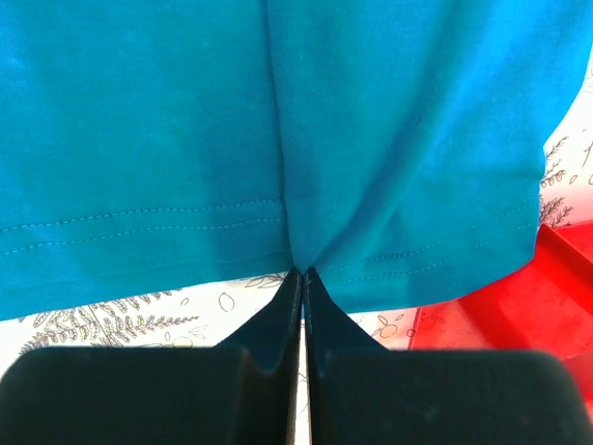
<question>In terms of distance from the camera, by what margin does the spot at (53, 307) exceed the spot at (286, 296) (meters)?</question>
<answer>0.027</answer>
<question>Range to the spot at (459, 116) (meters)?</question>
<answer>0.129</answer>
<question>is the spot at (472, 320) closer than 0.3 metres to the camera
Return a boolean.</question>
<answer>true</answer>
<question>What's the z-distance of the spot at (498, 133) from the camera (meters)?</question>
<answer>0.135</answer>
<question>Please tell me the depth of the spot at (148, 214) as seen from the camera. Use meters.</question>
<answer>0.125</answer>
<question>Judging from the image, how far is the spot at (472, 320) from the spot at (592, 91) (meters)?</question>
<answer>0.092</answer>
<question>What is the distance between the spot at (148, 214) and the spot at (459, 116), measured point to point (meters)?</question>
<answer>0.102</answer>
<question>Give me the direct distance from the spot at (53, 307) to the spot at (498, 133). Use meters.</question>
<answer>0.159</answer>
